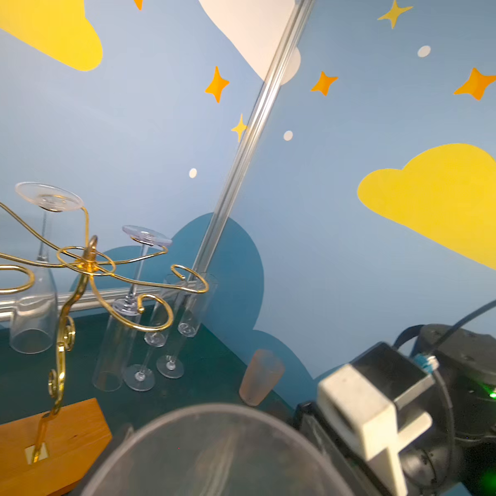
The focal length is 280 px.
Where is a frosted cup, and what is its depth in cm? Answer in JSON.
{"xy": [265, 369], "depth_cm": 63.4}
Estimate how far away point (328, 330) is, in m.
0.72
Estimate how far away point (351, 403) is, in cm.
14.6
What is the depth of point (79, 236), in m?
0.60
